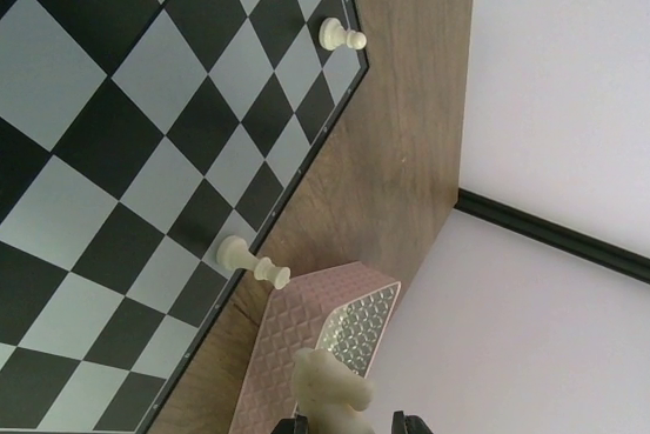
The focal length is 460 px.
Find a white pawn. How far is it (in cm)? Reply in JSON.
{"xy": [234, 255], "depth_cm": 24.4}
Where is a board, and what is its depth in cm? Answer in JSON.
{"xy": [148, 126], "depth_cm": 17.4}
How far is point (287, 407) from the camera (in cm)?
35.5
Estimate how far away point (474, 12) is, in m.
0.53
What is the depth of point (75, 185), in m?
0.16
